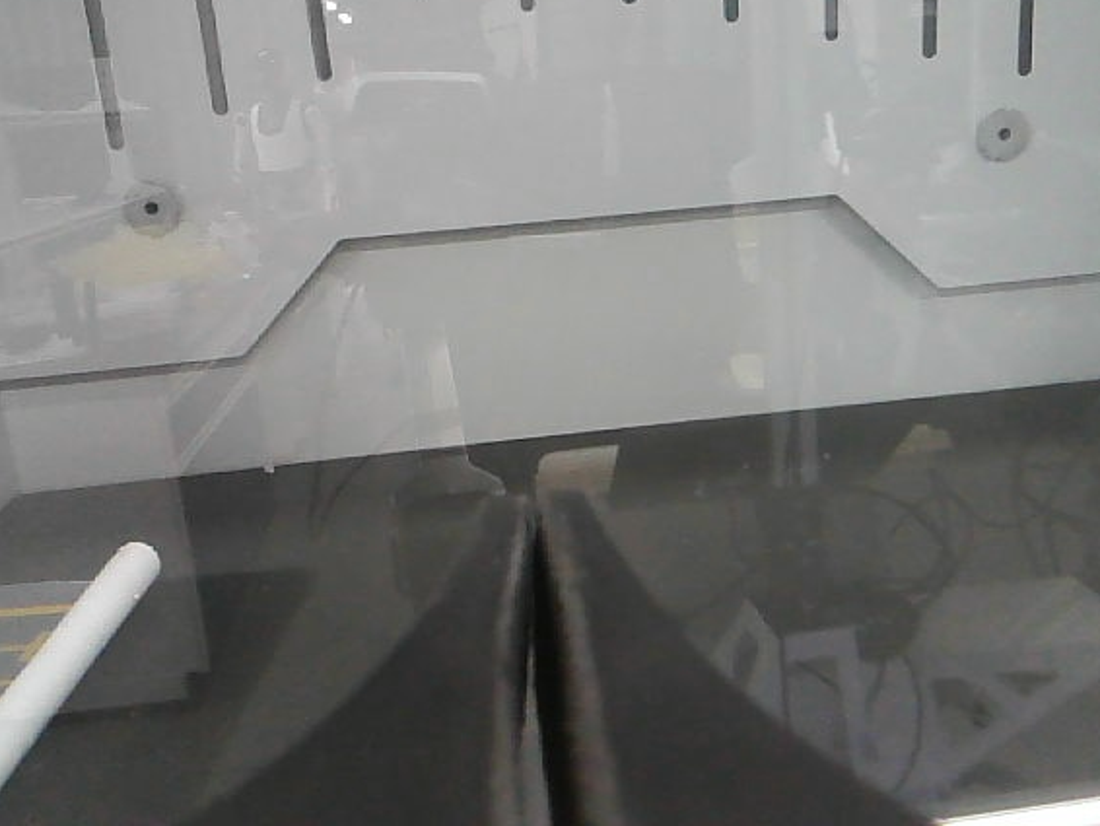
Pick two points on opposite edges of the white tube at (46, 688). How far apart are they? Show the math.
Real span ~ 3.0 cm
Edge pixels: (21, 670), (62, 700)
Apparent span = sqrt((62 - 21)**2 + (700 - 670)**2) = 51 px
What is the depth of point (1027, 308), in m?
1.039
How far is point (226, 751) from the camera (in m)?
0.559
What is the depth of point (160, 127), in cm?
89.3
